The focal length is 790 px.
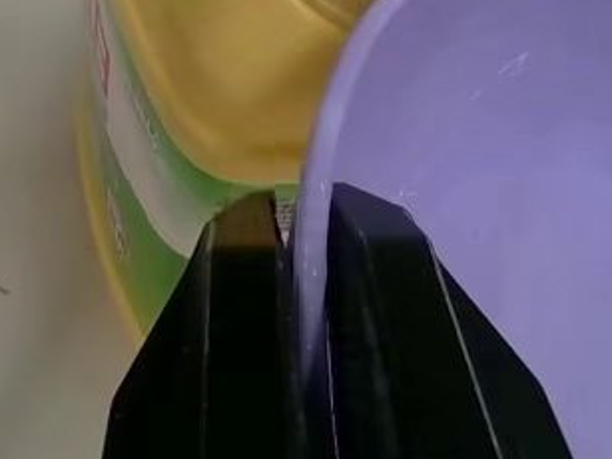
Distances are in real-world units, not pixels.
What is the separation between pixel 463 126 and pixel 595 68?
2.4 centimetres

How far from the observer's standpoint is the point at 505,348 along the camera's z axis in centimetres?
7.1

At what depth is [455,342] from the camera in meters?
0.069

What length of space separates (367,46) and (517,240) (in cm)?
6.0

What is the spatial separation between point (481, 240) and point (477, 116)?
0.068 ft

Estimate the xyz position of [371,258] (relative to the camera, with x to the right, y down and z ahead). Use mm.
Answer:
(6, 3, 74)

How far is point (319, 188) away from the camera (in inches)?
3.18

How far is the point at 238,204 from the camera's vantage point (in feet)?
0.282

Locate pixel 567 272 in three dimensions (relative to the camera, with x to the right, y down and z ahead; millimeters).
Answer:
(44, 7, 136)

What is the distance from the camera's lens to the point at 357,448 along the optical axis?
0.069 metres

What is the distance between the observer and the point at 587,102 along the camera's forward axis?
0.134 meters

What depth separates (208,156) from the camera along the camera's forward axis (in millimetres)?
139

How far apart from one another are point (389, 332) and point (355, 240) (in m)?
0.011

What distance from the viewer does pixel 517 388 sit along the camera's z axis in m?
0.068

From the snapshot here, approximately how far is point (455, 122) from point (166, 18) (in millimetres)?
57

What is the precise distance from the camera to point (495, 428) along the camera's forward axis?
64mm

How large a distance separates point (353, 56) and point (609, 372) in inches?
3.01

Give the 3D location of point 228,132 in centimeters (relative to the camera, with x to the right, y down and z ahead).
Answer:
(-1.3, -1.7, 13.5)
